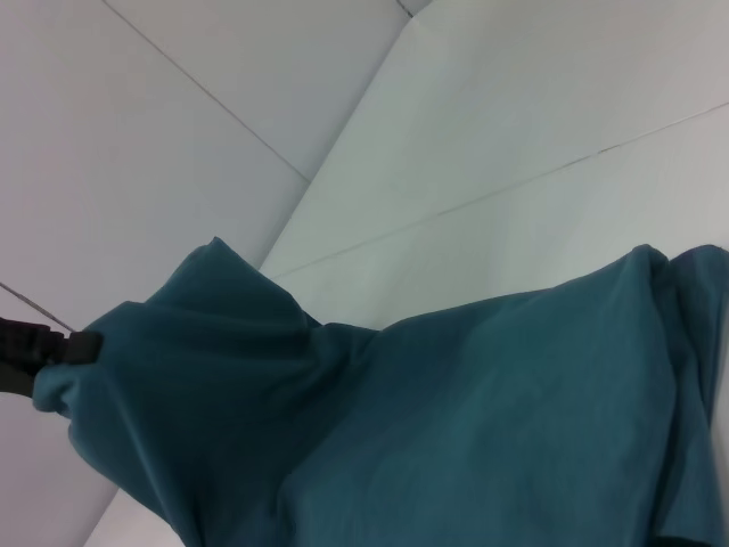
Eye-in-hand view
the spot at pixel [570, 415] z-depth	34 centimeters
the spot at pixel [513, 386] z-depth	38 centimeters
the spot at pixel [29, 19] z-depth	91 centimeters
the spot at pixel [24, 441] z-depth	82 centimeters
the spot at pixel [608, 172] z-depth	47 centimeters
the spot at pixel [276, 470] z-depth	47 centimeters
